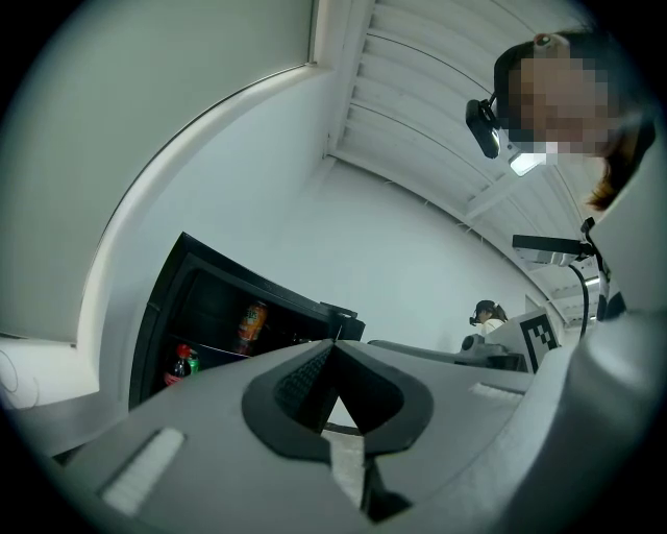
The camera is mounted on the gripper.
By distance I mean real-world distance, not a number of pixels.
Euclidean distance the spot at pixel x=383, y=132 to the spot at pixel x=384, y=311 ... 6 feet
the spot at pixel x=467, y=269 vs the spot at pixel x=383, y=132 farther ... The spot at pixel x=467, y=269
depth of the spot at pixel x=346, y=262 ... 5 feet
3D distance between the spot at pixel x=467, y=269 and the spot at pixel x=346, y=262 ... 5 feet
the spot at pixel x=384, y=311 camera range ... 5 feet
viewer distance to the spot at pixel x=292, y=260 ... 4 feet
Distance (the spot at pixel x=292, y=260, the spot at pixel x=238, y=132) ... 3 feet
